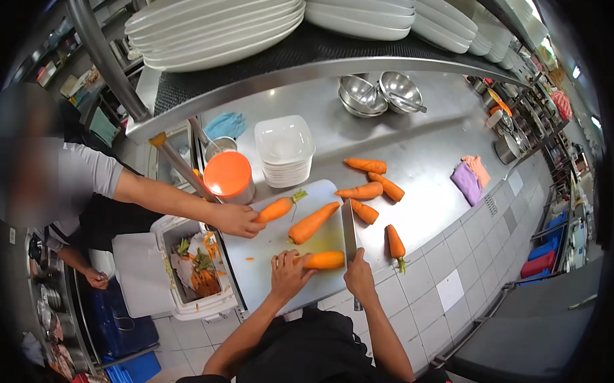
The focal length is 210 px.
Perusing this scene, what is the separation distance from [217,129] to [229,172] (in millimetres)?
338

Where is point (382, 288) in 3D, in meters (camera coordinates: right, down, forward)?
(0.569, 0.715, 1.327)

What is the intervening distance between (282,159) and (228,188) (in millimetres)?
181

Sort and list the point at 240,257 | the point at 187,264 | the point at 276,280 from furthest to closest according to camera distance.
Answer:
the point at 187,264 → the point at 240,257 → the point at 276,280

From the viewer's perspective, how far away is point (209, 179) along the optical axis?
544 millimetres

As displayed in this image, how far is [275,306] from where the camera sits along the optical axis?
1.478 ft

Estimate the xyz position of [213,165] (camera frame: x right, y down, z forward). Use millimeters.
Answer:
(-265, -76, 537)

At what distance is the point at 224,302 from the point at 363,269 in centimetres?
56.4

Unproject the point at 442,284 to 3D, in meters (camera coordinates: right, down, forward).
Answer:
(1.141, 0.764, 1.304)

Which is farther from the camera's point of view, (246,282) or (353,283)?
(246,282)

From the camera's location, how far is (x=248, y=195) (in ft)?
2.11

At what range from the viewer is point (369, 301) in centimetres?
41.2

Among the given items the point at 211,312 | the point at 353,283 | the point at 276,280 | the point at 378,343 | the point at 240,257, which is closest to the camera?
the point at 378,343

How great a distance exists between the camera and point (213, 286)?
2.733ft

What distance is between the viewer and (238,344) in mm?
329

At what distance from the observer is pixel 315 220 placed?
573 millimetres

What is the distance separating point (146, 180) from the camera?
392 millimetres

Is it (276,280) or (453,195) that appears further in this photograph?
(453,195)

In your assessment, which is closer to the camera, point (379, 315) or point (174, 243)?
point (379, 315)

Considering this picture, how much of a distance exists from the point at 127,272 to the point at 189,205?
1.680ft

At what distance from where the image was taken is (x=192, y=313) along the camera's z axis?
646 millimetres

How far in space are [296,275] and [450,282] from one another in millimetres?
1615

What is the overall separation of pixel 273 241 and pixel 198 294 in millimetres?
607
